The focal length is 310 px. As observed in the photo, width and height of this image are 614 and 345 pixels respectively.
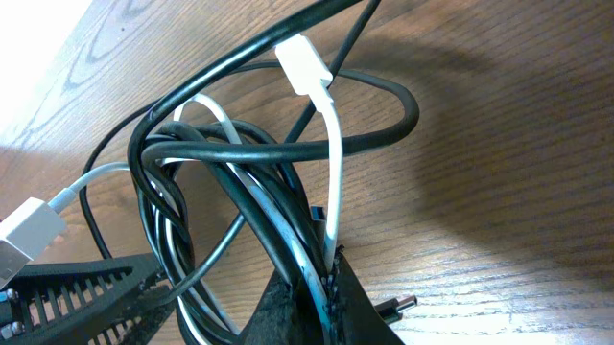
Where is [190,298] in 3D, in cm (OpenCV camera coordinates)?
(-4.7, 5.3, 12.9)

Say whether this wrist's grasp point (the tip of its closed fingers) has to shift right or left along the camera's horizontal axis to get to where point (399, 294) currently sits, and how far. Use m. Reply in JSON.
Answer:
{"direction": "right", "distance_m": 0.049}

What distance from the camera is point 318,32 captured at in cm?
20.6

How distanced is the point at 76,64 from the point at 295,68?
0.539 meters

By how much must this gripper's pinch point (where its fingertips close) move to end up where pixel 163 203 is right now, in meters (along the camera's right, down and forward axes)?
(-0.058, -0.021, 0.034)

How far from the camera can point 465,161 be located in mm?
146

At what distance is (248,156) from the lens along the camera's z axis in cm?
8.0

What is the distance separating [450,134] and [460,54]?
40 millimetres

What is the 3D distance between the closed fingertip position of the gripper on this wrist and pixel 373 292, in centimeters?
8.5

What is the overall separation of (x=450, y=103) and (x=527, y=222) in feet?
0.208

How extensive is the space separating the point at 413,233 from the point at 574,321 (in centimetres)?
6.7

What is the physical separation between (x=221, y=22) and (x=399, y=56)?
17.3 cm

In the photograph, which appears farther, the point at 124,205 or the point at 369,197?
the point at 124,205

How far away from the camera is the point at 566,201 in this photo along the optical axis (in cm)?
12.3

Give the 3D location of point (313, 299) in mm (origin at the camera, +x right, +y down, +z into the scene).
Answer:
(2, 30, 73)

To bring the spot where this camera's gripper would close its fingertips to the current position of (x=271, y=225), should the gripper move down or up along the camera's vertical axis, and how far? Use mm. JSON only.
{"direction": "up", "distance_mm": 20}

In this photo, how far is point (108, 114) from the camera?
388 millimetres

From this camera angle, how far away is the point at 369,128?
17.7 centimetres

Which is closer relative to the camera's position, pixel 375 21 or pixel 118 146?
pixel 375 21

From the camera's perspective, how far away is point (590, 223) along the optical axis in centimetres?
11.8

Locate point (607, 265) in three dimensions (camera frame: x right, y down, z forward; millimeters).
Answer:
(112, 35, 114)

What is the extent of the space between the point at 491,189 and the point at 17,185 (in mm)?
789

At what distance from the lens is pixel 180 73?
301mm

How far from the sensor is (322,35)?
8.04 inches

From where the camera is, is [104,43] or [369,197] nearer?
[369,197]

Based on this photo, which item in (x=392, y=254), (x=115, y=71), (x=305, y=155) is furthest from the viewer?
(x=115, y=71)

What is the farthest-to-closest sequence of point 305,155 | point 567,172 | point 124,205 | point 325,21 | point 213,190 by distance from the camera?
point 124,205
point 213,190
point 325,21
point 567,172
point 305,155
